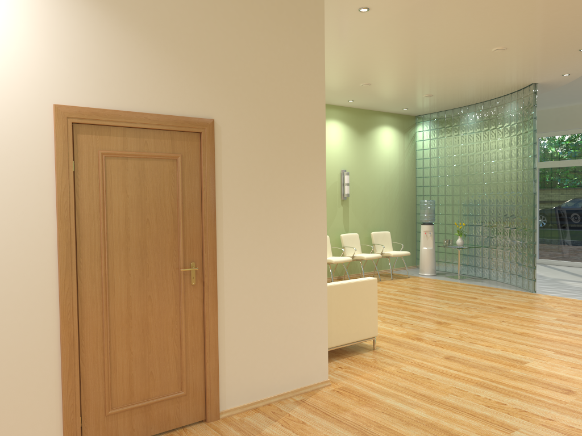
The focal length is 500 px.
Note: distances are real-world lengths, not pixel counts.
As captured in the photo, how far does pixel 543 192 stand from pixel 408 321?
7.00m

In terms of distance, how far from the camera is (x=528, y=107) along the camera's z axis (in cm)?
818

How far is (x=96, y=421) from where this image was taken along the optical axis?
309 cm

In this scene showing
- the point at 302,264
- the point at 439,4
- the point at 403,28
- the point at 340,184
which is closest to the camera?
the point at 302,264

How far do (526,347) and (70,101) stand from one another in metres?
4.77

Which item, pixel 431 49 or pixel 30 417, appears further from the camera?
pixel 431 49

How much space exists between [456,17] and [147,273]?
3908 millimetres

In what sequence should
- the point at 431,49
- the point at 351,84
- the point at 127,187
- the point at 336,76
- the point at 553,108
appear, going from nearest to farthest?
the point at 127,187 < the point at 431,49 < the point at 336,76 < the point at 351,84 < the point at 553,108

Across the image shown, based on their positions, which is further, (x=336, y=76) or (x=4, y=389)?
(x=336, y=76)

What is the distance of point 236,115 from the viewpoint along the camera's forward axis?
363cm

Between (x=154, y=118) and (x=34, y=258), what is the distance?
1.11 m

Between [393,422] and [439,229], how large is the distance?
25.0 ft

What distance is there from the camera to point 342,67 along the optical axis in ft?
22.6

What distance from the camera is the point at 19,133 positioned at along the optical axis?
9.17 ft

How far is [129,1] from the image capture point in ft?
10.3

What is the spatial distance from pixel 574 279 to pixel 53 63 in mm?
9479

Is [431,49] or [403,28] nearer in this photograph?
[403,28]

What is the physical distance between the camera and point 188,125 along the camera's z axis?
3.38 m

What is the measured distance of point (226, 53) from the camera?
3.56 meters

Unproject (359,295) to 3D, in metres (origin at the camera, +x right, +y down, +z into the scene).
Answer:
(0.68, 0.77, 5.00)

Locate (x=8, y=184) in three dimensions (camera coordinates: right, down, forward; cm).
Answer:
(-155, -19, 277)

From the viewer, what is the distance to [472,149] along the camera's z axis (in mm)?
9797

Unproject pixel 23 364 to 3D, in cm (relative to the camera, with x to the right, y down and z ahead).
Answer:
(-151, 83, 283)
